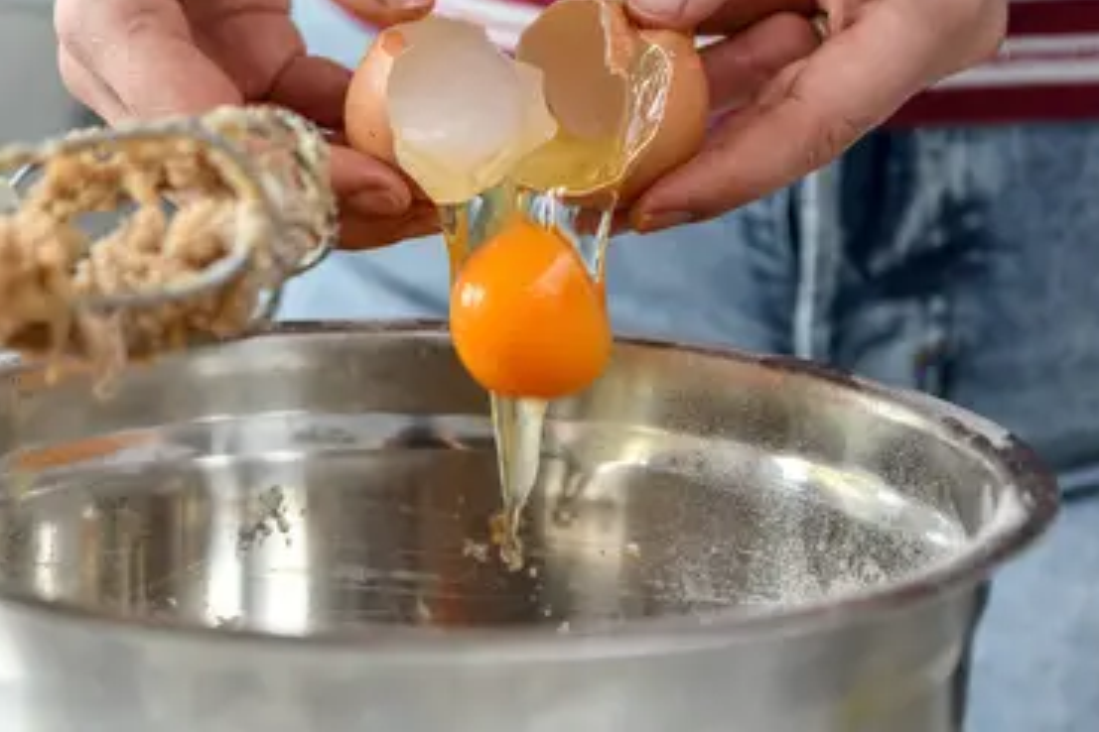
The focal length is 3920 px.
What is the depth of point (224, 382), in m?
0.971
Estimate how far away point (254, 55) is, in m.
1.095
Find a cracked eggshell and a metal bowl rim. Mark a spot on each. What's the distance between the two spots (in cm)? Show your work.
Cracked eggshell: at (615, 78), depth ≈ 100.6 cm
Metal bowl rim: at (475, 644), depth ≈ 76.4 cm
Difference across the image ≈ 12.0 cm
Depth difference = 100.6 − 76.4 = 24.2 cm
Distance = √(difference across the image² + depth difference²) = √(12.0² + 24.2²) = 27.0 cm
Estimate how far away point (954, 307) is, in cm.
113.7
